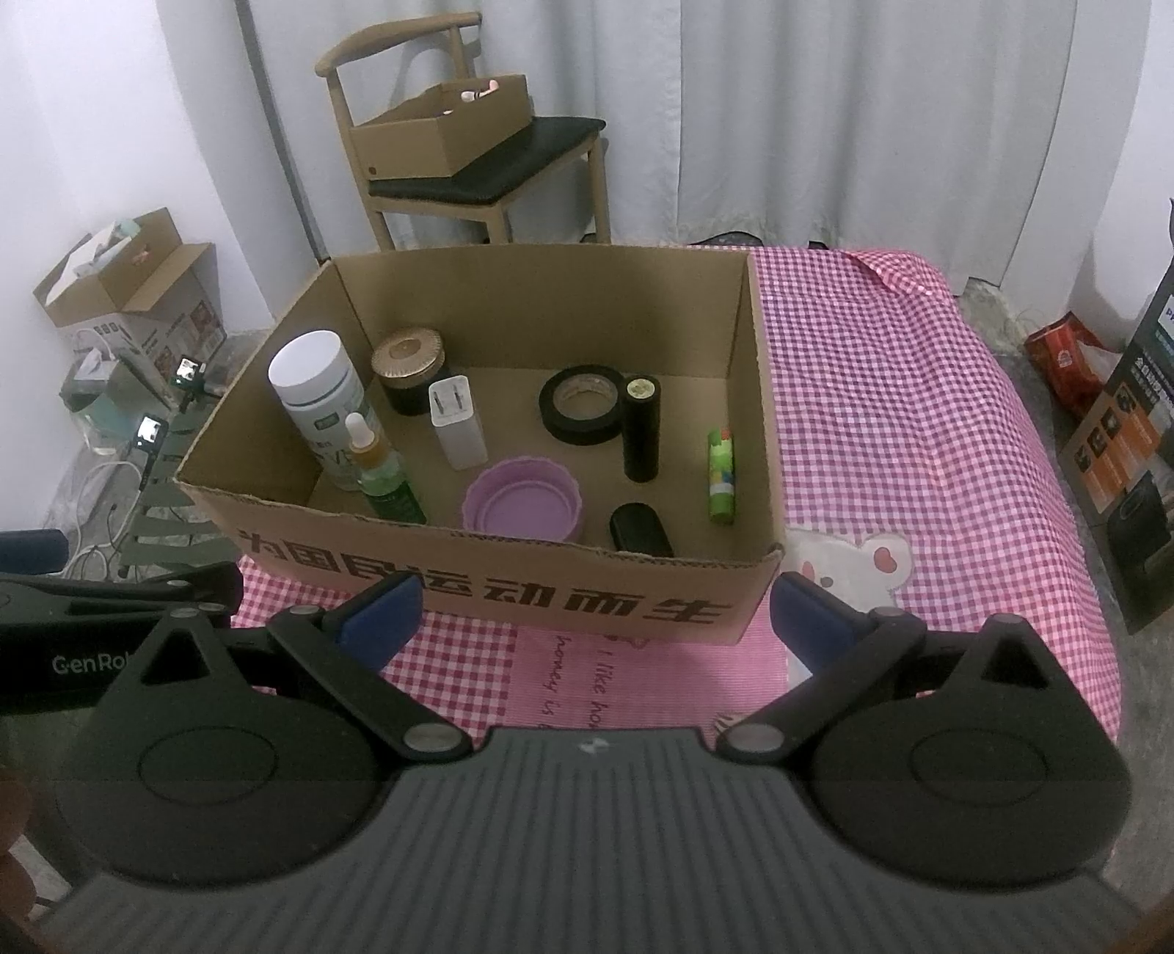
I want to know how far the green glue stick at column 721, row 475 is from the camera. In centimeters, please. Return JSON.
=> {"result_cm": 31.5}
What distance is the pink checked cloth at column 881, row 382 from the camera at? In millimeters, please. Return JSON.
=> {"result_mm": 372}
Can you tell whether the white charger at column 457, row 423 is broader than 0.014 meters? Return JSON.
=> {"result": true}
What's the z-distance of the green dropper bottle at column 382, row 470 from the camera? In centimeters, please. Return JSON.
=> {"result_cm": 28.5}
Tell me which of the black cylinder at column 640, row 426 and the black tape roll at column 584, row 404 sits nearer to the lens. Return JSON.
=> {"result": "black cylinder"}
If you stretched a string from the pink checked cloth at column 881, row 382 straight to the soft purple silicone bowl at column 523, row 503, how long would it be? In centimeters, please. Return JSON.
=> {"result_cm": 27.6}
